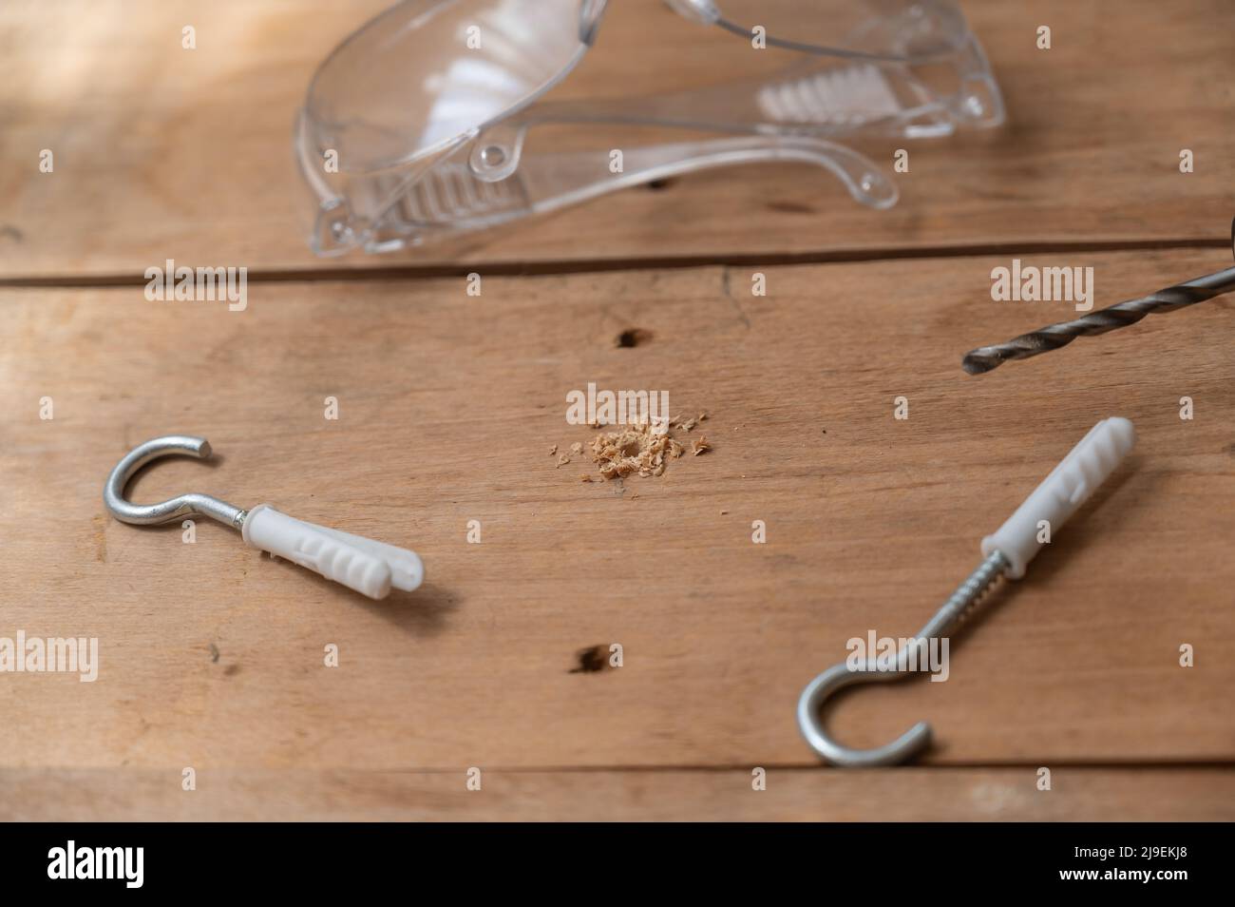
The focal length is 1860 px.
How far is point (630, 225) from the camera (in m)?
0.452
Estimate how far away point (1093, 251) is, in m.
0.429
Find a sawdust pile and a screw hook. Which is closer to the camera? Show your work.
Sawdust pile: at (637, 449), depth ≈ 39.8 cm
Screw hook: at (971, 589), depth ≈ 35.7 cm
Compare the depths: 35.7 < 39.8
Closer: screw hook
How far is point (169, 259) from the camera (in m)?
0.457
